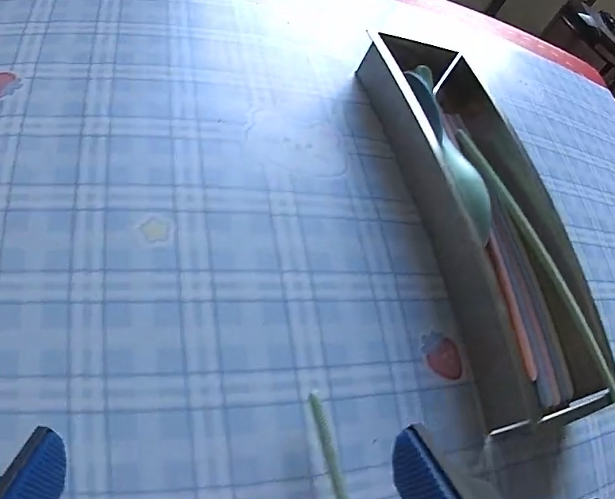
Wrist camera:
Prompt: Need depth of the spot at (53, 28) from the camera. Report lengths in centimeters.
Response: 29 centimeters

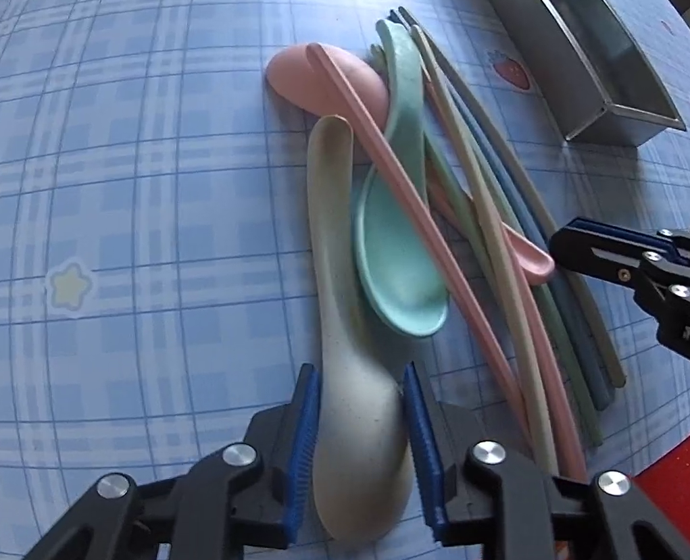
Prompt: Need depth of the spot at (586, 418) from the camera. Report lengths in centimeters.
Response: 16 centimeters

